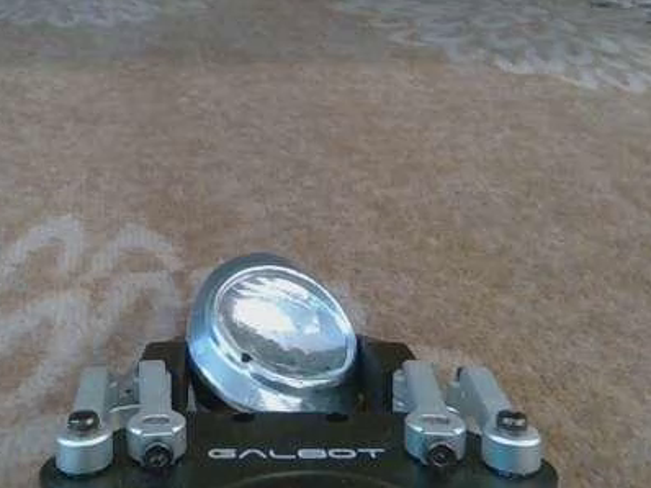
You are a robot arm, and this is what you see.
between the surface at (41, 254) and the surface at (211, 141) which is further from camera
The surface at (211, 141) is more distant.
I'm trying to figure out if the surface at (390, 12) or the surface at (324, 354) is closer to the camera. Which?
It's the surface at (324, 354).
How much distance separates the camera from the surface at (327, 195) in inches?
Roughly 14.1 in from the viewpoint.
